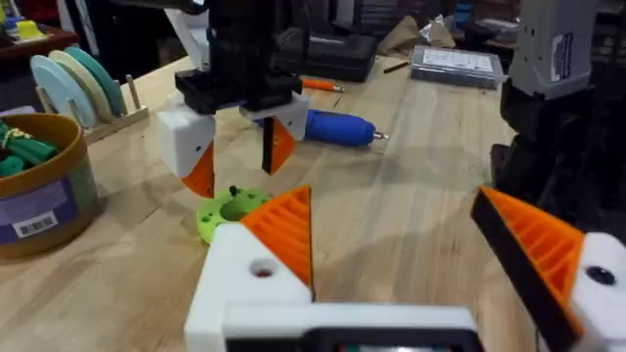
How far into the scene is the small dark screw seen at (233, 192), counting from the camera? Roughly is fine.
41 cm
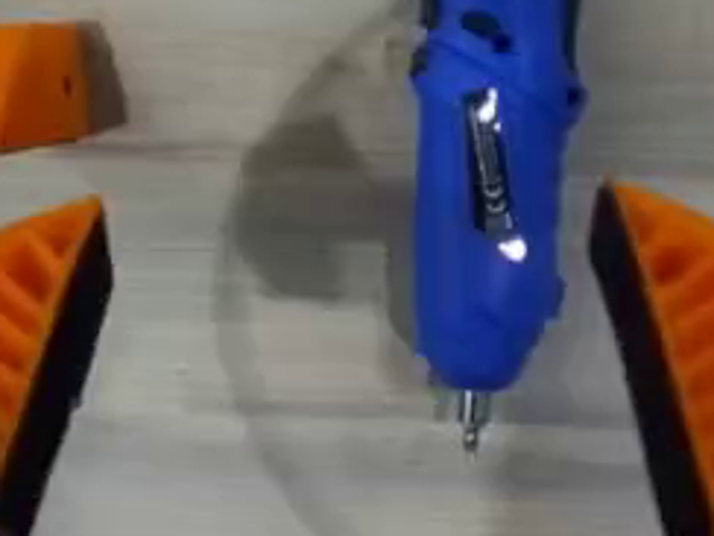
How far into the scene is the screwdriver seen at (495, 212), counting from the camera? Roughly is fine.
33 cm
